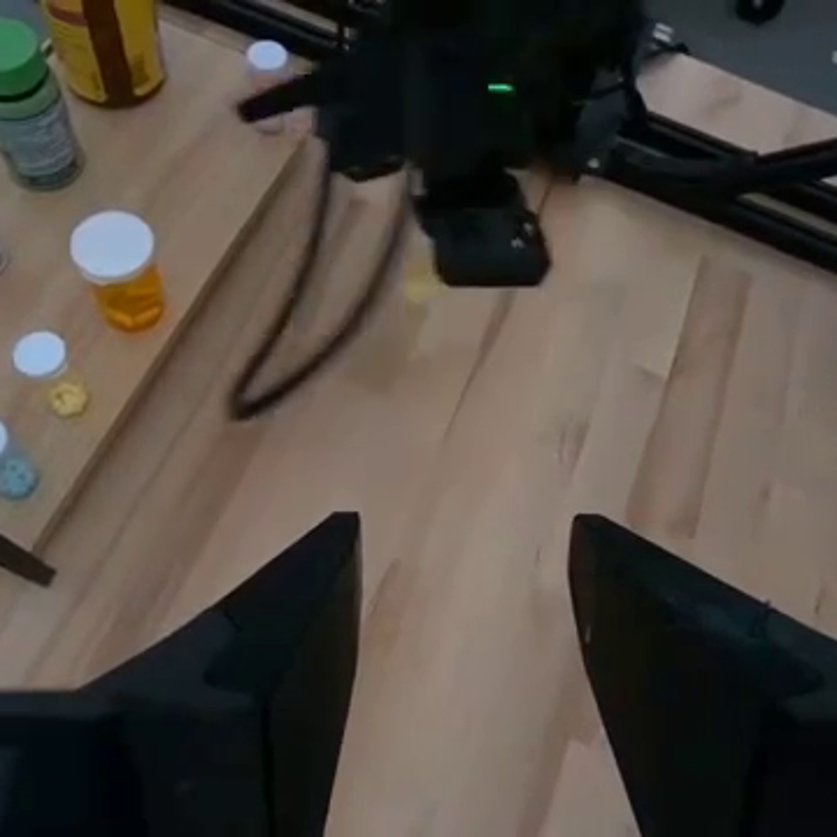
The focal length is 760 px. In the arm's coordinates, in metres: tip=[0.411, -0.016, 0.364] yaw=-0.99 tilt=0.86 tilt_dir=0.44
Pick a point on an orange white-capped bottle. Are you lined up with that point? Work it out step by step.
Orange white-capped bottle: at (112, 242)
Going straight down, the gripper lands at: (328, 765)
Offset right in the image ≈ -0.141 m
Offset up in the image ≈ 0.256 m
Image right, in the arm's axes = (cos(yaw), sin(yaw)) = (cos(-0.99), sin(-0.99)) = (0.549, -0.836)
Image up, in the arm's axes = (-sin(yaw), cos(yaw)) = (0.836, 0.549)
Move = offset right · image right + offset up · image up = -0.141 · (0.549, -0.836) + 0.256 · (0.836, 0.549) = (0.137, 0.258) m
Goal = tip + move = (0.411, -0.016) + (0.137, 0.258) = (0.548, 0.242) m
Length of the move = √(0.137² + 0.258²) = 0.292 m
Lined up (within 0.02 m)? 0.292 ≥ 0.02, so no
